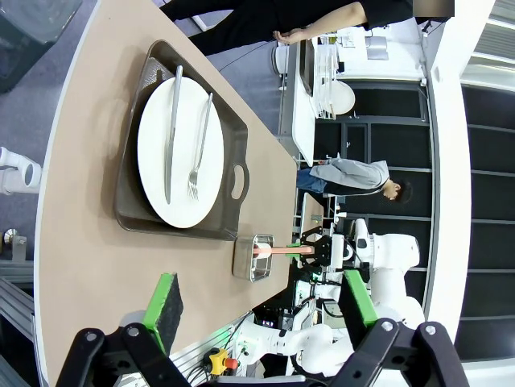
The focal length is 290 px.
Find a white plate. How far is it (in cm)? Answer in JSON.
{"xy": [185, 213], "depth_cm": 49.4}
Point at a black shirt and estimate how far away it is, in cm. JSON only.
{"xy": [295, 14], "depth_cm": 102.1}
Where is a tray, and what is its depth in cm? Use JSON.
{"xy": [134, 214], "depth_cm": 39.9}
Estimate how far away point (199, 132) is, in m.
0.524
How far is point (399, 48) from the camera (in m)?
3.942
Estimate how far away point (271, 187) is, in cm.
101.2
